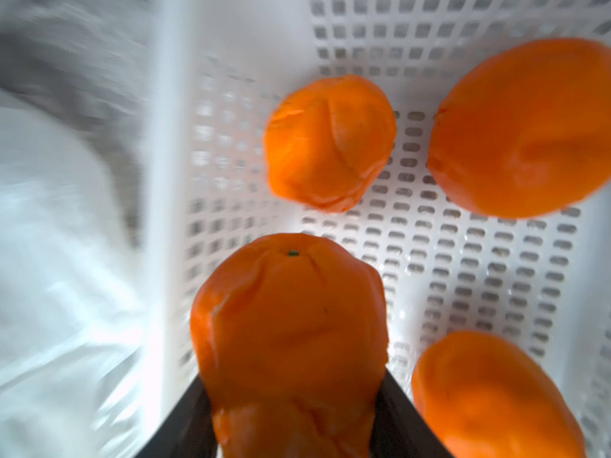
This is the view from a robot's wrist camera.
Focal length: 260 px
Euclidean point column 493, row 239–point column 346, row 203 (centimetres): 11
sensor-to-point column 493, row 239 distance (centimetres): 18
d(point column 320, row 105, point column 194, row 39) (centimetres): 6
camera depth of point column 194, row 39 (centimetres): 10
